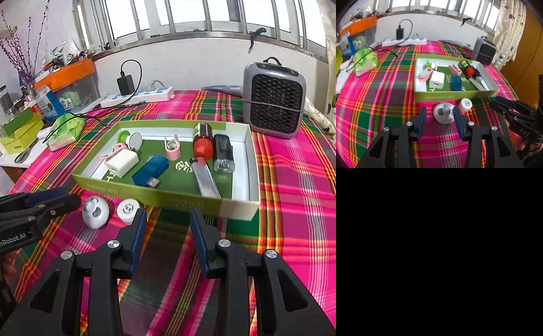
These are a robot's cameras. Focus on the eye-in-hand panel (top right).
- How far does the white round gadget seen at (444, 115) lie from the point of view of this shot in millimetres? Format: JSON
- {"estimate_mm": 135}
- How far does the blue USB stick seen at (456, 82) lie from the point of view of this shot in millimetres? Format: JSON
- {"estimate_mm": 199}
- How far does the black adapter seen at (400, 34) lie from the point of view of this shot in millimetres? Format: JSON
- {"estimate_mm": 310}
- How far does pixel (388, 41) lie from the point of view of this shot in millimetres? Format: JSON
- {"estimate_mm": 315}
- How far does the white charger seen at (436, 80) lie from the point of view of this shot in millimetres? Format: JSON
- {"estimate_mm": 181}
- How far does pixel (436, 106) lie from the point of view of this shot in millimetres? Format: JSON
- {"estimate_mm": 146}
- How far from the camera would you say the green-walled box seen at (452, 96) is in millimetres? Format: JSON
- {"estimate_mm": 162}
